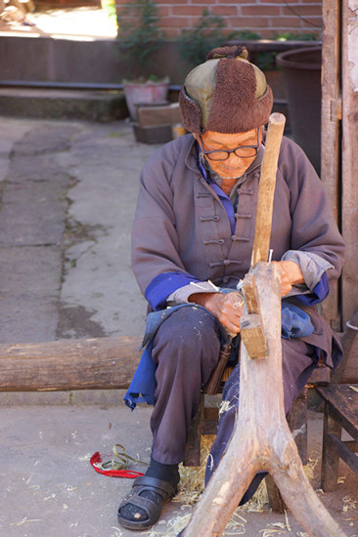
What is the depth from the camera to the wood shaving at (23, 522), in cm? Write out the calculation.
Edge pixels: (9, 525), (40, 519)
Physical size across the view ≈ 7.7 cm
Size in the image = √((40 - 9)² + (525 - 519)²) = 32 px
Focal length ≈ 1570 px
Depth = focal length × physical size / size in the image = 1570 × 7.7 / 32 = 377.8 cm
